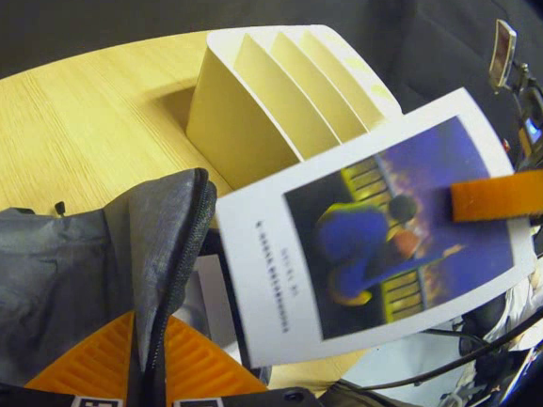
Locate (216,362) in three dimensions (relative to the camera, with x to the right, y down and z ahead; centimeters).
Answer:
(-1.4, 6.6, 9.7)

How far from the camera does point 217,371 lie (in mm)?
91

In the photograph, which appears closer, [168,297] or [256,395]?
[256,395]

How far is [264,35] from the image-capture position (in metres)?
0.411

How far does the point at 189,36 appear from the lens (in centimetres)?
63.5

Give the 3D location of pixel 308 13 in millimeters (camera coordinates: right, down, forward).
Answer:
(173, -591, 712)

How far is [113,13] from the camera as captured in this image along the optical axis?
1.344 ft

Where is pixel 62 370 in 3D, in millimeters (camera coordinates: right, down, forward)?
(-61, 66, 68)

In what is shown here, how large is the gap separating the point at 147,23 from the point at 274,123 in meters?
0.445

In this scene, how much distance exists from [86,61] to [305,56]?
415 mm

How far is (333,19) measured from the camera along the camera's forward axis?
0.745 m

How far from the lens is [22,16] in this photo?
0.861 feet

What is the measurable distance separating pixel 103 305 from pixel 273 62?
1.360ft

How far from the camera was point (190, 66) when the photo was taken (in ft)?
1.848

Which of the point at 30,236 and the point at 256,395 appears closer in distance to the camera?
the point at 256,395

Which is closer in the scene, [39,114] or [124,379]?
[124,379]

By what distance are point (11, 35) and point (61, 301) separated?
48.2 centimetres

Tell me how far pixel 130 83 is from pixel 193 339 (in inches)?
20.53

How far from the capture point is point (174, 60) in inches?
21.77

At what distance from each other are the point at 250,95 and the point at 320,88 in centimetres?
18.2

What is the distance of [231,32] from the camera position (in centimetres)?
35.5

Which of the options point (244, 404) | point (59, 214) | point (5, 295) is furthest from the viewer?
point (59, 214)

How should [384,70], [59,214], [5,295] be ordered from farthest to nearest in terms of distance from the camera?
1. [384,70]
2. [59,214]
3. [5,295]
